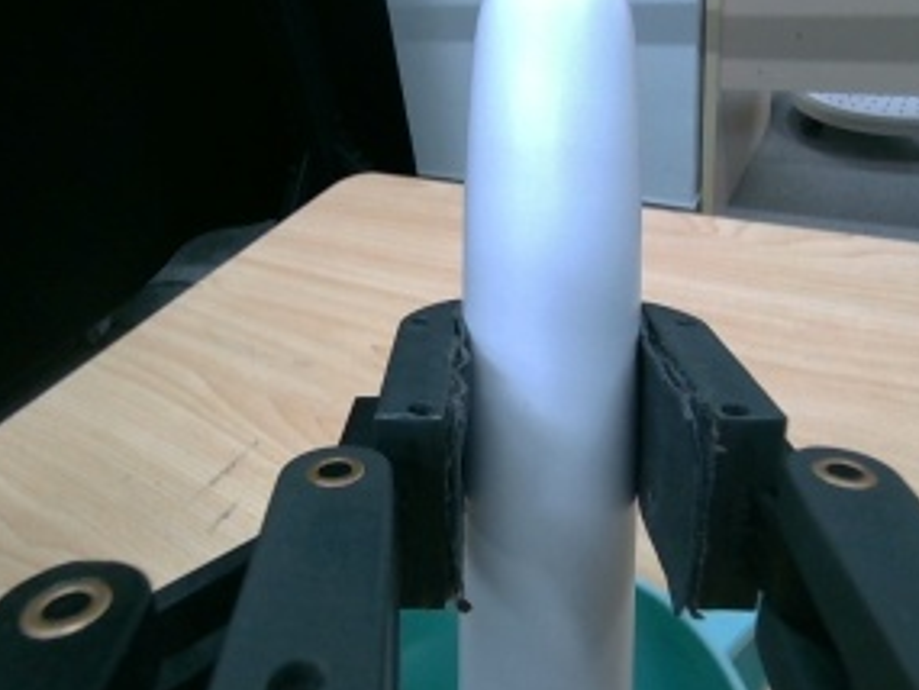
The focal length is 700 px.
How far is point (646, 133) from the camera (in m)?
1.441
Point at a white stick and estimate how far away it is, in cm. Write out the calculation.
Location: (549, 256)
Opposite edges: (465, 315), (636, 316)
Size in pixels = sqrt((636 - 465)**2 + (316 - 315)**2) = 171 px
Real size ~ 2.2 cm
Distance = focal length * real size / size in pixels = 700 * 2.2 / 171 = 9.0 cm
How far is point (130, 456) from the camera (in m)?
0.337
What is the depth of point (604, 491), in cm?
9.1
